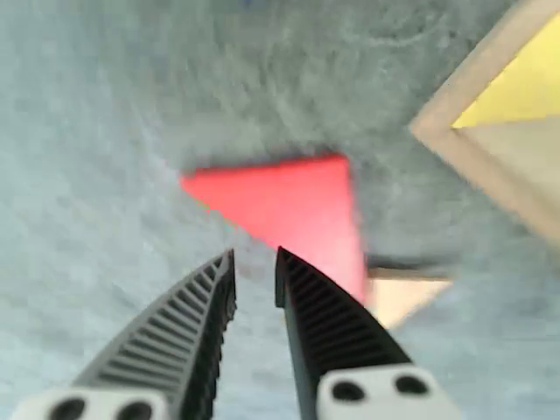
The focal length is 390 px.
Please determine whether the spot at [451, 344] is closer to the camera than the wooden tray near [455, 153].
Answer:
no
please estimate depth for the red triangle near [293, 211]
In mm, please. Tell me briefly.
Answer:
The distance from the camera to the red triangle near [293, 211] is 170mm.
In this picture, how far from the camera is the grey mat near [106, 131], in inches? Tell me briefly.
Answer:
The grey mat near [106, 131] is at a depth of 6.6in.
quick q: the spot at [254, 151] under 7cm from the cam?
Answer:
no
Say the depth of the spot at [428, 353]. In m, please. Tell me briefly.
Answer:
The camera is separated from the spot at [428, 353] by 0.196m.
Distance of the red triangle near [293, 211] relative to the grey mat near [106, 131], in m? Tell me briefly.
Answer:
Straight-line distance, the grey mat near [106, 131] to the red triangle near [293, 211]: 0.086m.
